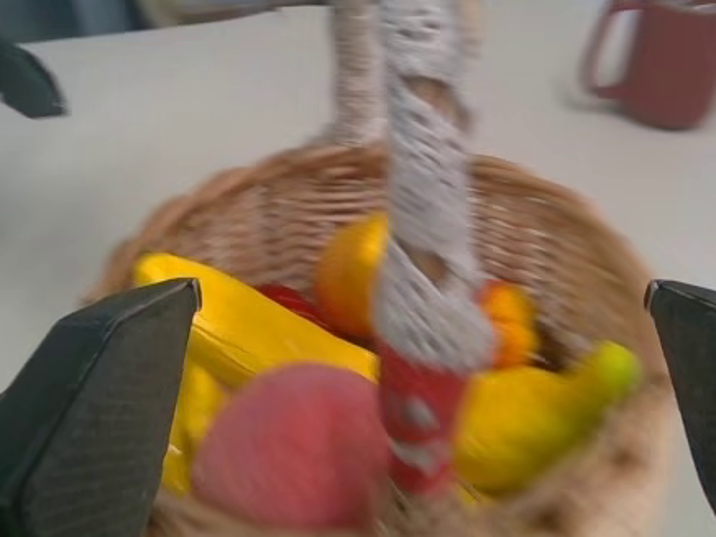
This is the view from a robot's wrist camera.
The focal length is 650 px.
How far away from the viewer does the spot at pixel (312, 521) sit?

5.8 inches

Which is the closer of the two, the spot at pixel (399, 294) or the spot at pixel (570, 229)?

The spot at pixel (399, 294)

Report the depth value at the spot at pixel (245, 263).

10.5 inches

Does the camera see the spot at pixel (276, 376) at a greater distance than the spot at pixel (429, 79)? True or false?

True

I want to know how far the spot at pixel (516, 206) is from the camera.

10.9 inches

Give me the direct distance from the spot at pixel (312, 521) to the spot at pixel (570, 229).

6.7 inches

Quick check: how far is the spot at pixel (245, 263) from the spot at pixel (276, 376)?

3.2 inches

